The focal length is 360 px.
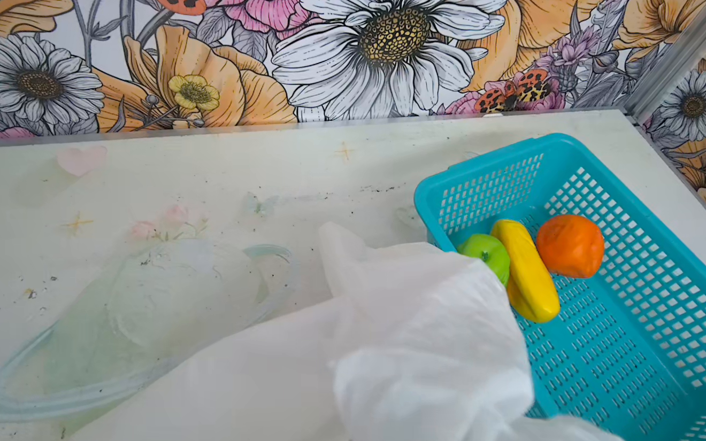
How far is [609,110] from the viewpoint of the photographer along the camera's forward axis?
0.664 m

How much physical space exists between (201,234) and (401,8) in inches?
14.66

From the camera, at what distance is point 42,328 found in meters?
0.391

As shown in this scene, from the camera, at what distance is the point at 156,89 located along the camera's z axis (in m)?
0.505

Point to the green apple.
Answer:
(491, 253)

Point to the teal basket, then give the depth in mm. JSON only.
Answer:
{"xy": [669, 350], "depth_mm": 400}

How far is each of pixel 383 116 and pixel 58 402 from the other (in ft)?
1.671

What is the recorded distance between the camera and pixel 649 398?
38.7cm

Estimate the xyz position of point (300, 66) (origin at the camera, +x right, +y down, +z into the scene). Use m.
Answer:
(-0.073, -0.207, 0.509)

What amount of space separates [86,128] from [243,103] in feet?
0.698

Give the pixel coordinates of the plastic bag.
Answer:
[435, 350]

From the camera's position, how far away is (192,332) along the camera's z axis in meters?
0.397

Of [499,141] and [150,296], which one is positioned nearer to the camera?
[150,296]

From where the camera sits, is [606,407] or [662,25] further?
[662,25]

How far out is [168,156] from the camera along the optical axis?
0.511 meters

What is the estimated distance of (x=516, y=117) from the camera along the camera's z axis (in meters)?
0.624

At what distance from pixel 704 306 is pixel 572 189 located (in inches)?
7.15

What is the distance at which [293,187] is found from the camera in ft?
1.643

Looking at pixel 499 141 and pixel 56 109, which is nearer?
pixel 56 109

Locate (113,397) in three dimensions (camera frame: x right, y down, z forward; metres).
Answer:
(-0.211, 0.146, 0.364)
